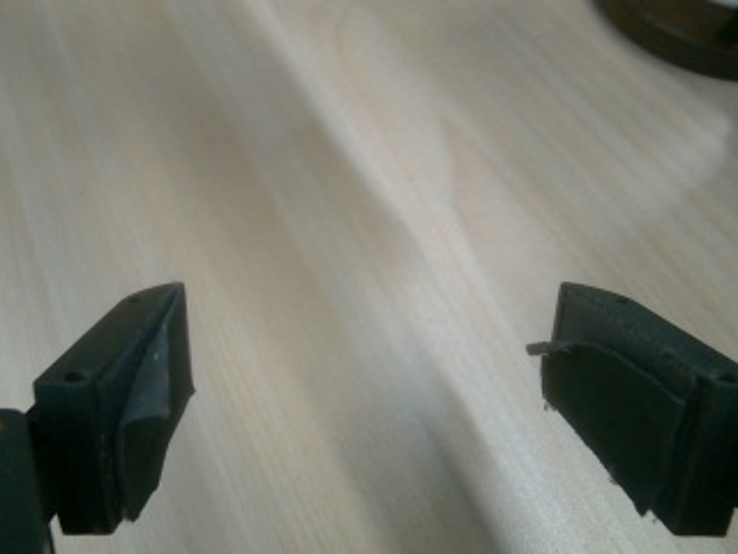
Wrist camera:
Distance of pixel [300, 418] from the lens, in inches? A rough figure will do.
roughly 6 inches
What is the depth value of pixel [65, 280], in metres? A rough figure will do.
roughly 0.16 metres
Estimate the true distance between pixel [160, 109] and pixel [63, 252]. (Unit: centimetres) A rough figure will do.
roughly 7 centimetres
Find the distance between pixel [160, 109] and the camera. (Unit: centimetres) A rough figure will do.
roughly 19 centimetres
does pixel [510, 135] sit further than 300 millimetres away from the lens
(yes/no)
no
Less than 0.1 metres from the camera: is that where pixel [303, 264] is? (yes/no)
no
